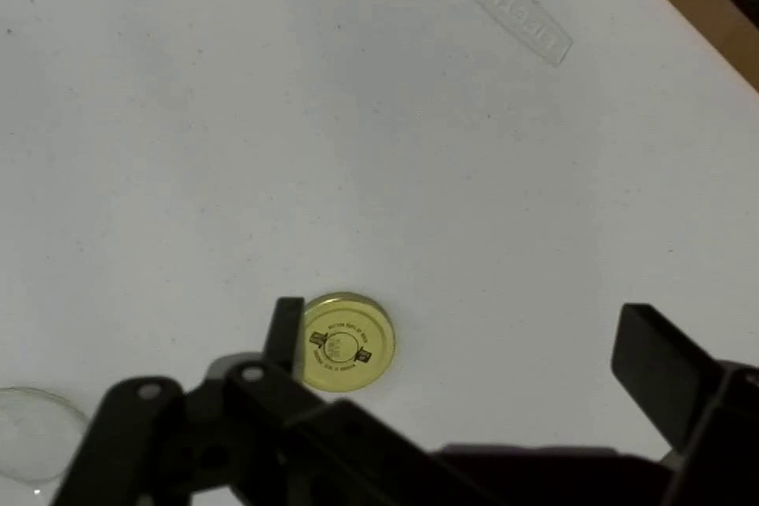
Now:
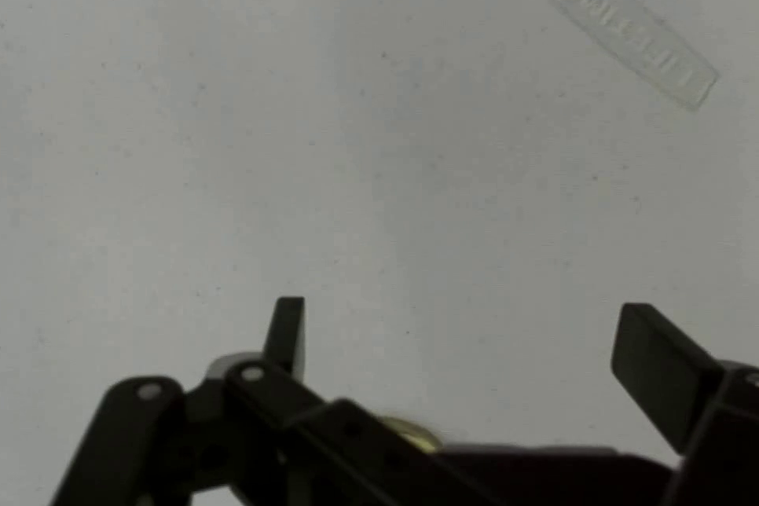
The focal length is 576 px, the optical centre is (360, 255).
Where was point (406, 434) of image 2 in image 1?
[361, 301]
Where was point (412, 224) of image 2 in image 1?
[362, 152]
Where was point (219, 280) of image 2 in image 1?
[220, 198]
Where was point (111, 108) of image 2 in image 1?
[128, 69]
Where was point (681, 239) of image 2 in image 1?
[547, 157]
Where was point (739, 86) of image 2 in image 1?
[587, 49]
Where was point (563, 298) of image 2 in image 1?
[468, 201]
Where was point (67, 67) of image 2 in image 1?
[90, 36]
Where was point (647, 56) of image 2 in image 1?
[525, 27]
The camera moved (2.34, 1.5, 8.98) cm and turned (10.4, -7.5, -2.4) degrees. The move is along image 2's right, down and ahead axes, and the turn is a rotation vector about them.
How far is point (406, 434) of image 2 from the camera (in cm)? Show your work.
Same point in image 1: (361, 301)
Lens distortion: small
Without the rotation = (361, 301) rotated by (-10.4, 7.5, 2.4) degrees = (434, 412)
Parallax in x = 434 − 406 = 28 px
Pixels from centre = 434 − 360 = 74 px
Depth = (focal length × move right − pixels from centre × move ahead) / parallax = (576 × 2.34 − 74 × 8.98) / 28 = (1347.84 − 664.52) / 28 = 683.32 / 28 = 24.4 cm
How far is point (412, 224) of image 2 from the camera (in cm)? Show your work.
Same point in image 1: (362, 152)
Lens distortion: small
Without the rotation = (362, 152) rotated by (-10.4, 7.5, 2.4) degrees = (440, 259)
Parallax in y = 259 − 224 = 35 px
Pixels from centre = 259 − 255 = 4 px
Depth = (focal length × move down − pixels from centre × move ahead) / parallax = (576 × 1.5 − 4 × 8.98) / 35 = (864 − 35.92) / 35 = 828.08 / 35 = 23.7 cm
